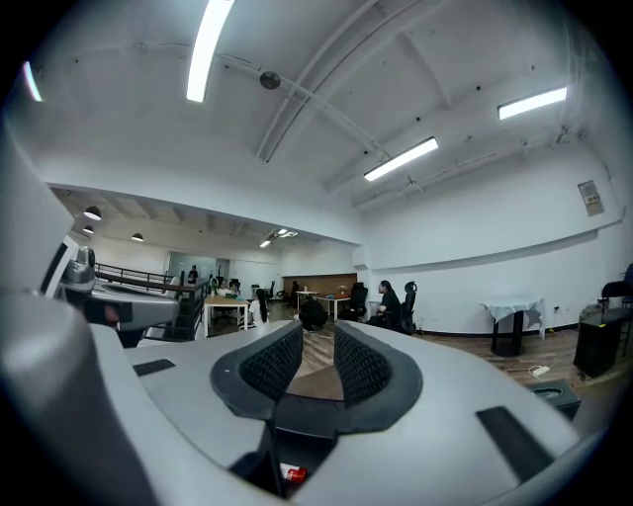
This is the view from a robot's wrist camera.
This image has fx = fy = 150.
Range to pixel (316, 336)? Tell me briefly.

The z-distance from the camera to pixel (316, 336) is 117.3 inches.

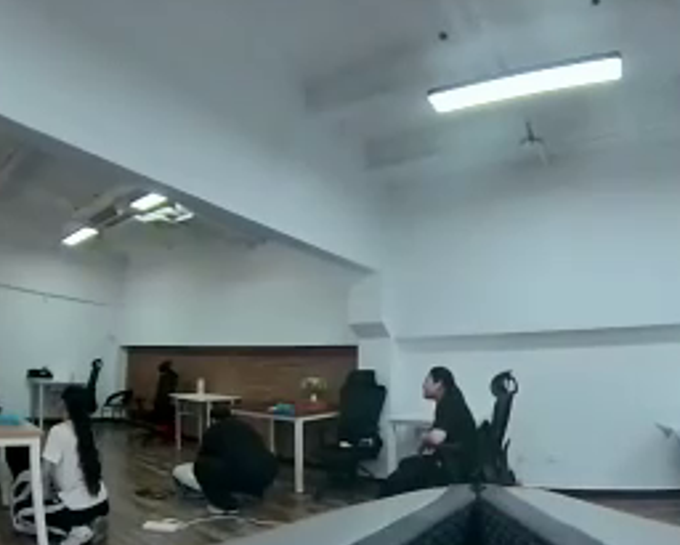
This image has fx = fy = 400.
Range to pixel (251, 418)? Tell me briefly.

The z-distance from the camera to pixel (251, 418) is 198.2 inches.

